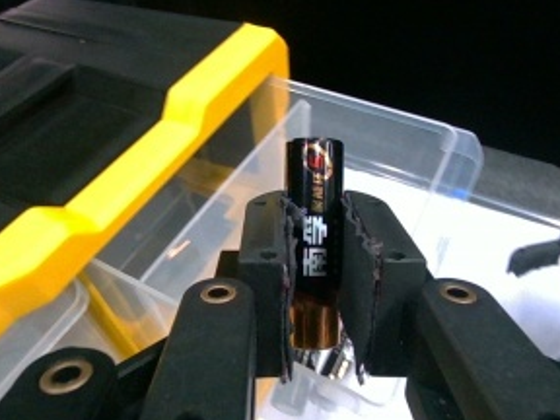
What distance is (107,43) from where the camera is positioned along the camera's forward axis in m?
0.192

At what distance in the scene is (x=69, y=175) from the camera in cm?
14.3

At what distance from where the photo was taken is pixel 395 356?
0.266ft

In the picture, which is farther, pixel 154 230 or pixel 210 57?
pixel 154 230

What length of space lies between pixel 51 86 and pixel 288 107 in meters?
0.105

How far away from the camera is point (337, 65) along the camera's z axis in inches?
55.22

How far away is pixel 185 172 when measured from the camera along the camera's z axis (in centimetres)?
27.8

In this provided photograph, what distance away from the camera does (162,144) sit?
0.499 ft

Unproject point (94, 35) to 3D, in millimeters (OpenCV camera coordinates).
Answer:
(-88, -82, 199)

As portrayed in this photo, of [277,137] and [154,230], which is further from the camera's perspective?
[154,230]

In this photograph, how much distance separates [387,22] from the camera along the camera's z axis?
1228 millimetres

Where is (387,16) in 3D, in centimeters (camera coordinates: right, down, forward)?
(31.0, -55.5, 121.6)

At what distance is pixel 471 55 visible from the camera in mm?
1186

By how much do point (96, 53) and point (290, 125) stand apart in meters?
0.092

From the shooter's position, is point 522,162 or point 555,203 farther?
point 522,162

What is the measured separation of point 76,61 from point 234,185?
0.092 metres

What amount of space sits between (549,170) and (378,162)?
1.363 m
